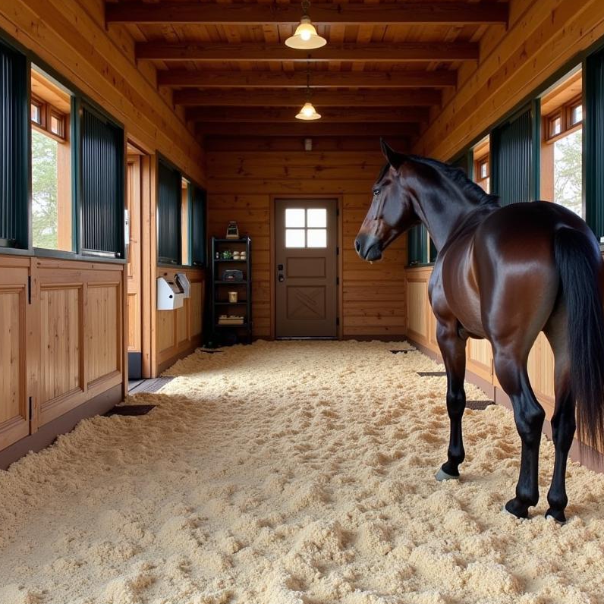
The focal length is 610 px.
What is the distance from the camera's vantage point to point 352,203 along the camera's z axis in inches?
349

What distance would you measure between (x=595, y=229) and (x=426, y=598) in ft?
7.04

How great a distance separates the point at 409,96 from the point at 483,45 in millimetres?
1736

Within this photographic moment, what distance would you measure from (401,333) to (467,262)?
6.55 meters

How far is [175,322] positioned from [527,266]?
16.6ft

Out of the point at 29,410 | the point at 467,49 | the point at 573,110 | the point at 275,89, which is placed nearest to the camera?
the point at 29,410

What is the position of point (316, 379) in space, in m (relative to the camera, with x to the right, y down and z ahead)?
(0.13, 0.68, 5.31)

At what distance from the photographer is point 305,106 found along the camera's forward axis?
597 cm

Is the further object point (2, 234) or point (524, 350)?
point (2, 234)

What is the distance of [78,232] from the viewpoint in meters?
3.84

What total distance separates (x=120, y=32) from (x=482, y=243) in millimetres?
3794

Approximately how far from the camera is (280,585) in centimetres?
163

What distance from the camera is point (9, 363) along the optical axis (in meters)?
2.83

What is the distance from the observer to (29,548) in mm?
1966

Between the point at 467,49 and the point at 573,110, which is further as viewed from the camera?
the point at 467,49

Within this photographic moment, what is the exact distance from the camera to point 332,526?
2011mm

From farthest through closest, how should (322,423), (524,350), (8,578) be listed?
(322,423)
(524,350)
(8,578)

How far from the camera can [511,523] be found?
2.09 metres

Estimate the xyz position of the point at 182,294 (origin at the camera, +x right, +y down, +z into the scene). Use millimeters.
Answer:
(-1232, -80, 6309)

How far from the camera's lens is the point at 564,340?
7.08ft

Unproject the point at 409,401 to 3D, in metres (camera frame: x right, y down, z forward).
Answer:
(0.76, 0.70, 4.31)

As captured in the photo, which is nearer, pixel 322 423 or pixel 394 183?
pixel 394 183

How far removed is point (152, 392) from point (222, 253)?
13.1 feet
